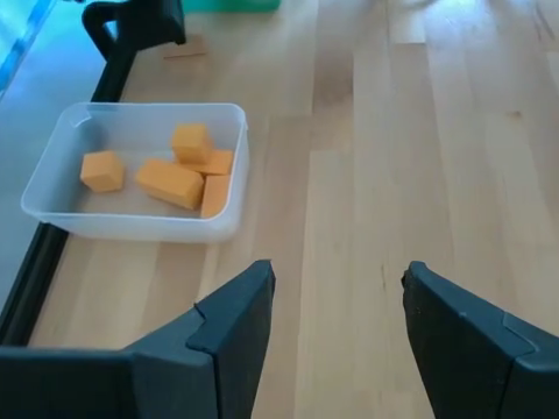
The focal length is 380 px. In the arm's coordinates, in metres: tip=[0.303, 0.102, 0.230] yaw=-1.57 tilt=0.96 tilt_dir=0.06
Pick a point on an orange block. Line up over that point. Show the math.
Orange block: at (172, 184)
Spot straight below the gripper: (343, 403)
Gap right in the image ≈ -0.159 m
Gap up in the image ≈ 0.195 m
Image right, in the arm's axes = (cos(yaw), sin(yaw)) = (cos(-1.57), sin(-1.57)) = (0.001, -1.000)
Image up, in the arm's axes = (-sin(yaw), cos(yaw)) = (1.000, 0.001)
Move = gap right * image right + gap up * image up = -0.159 * (0.001, -1.000) + 0.195 * (1.000, 0.001) = (0.195, 0.159) m
New position = tip + move = (0.303, 0.102) + (0.195, 0.159) = (0.498, 0.261) m
Distance to move = sqrt(0.195^2 + 0.159^2) = 0.252 m
Lined up before moving (within 0.02 m)? 0.252 >= 0.02, so no
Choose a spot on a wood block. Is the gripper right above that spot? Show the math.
Wood block: at (190, 140)
Spot straight below the gripper: (343, 403)
Gap right in the image ≈ -0.139 m
Gap up in the image ≈ 0.232 m
Image right, in the arm's axes = (cos(yaw), sin(yaw)) = (cos(-1.57), sin(-1.57)) = (0.001, -1.000)
Image up, in the arm's axes = (-sin(yaw), cos(yaw)) = (1.000, 0.001)
Move = gap right * image right + gap up * image up = -0.139 * (0.001, -1.000) + 0.232 * (1.000, 0.001) = (0.232, 0.139) m
New position = tip + move = (0.303, 0.102) + (0.232, 0.139) = (0.535, 0.241) m
Distance to move = sqrt(0.232^2 + 0.139^2) = 0.270 m
Lined up (within 0.02 m)? 0.270 >= 0.02, so no
